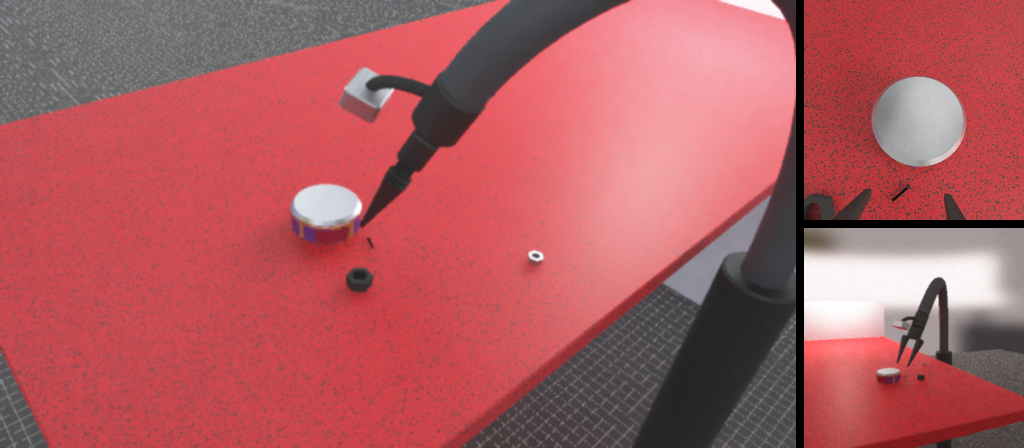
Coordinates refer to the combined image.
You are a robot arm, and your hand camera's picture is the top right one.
[request] Which is at a greater distance from the camera, the nut located at (806, 205) or the surface at (984, 159)?
[reply] Ranking the nut located at (806, 205) and the surface at (984, 159) by depth, the farther comes out as the surface at (984, 159).
[request] What distance is the can located at (918, 121) from the camera at? In mm, please.
[reply] Seen from the camera, the can located at (918, 121) lies at a depth of 151 millimeters.
[request] Give me the range from the camera to the surface at (898, 112). In mm, please.
[reply] The photo places the surface at (898, 112) at a depth of 153 millimeters.
[request] Measured from the camera, is the surface at (925, 170) farther than the surface at (891, 126)? True or false?
[reply] True.
[request] Give me the depth of the bolt located at (901, 192). In mm, please.
[reply] Along the camera's viewing axis, the bolt located at (901, 192) is 160 millimeters out.
